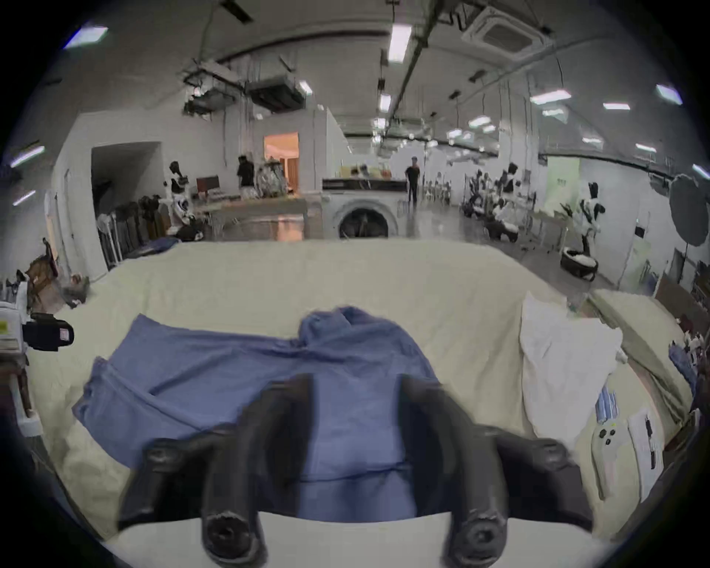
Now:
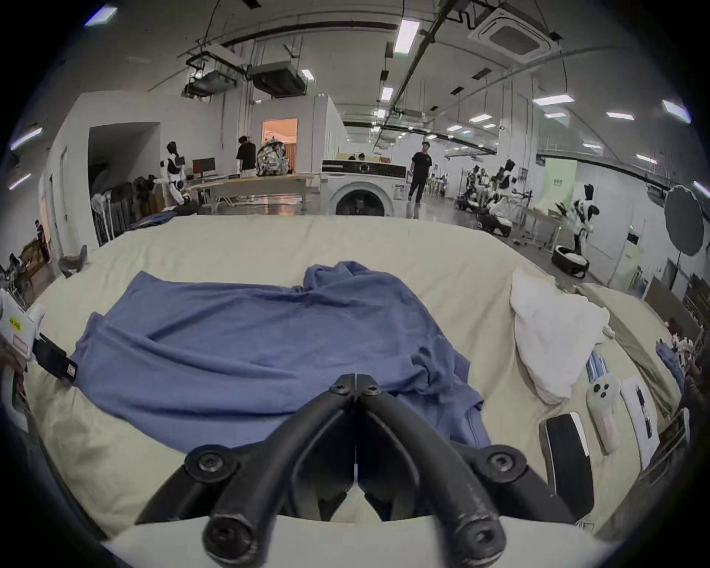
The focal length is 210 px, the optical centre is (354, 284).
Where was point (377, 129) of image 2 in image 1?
[378, 139]
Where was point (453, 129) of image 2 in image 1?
[453, 134]
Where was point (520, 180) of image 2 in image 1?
[524, 183]
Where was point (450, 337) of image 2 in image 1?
[453, 391]
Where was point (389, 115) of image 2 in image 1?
[390, 124]
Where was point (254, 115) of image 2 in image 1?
[255, 131]
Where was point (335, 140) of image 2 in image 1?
[337, 153]
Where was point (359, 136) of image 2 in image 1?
[361, 147]
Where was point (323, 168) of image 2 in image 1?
[323, 187]
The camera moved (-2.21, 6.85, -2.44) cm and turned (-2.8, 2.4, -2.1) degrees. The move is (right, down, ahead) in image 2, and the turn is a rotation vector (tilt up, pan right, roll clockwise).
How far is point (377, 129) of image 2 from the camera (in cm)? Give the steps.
Same point in image 1: (378, 139)
Lens distortion: too large to triangulate
Depth ≈ 627.7 cm
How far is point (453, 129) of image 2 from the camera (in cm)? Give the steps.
Same point in image 1: (453, 134)
Lens distortion: too large to triangulate
Depth ≈ 570.9 cm
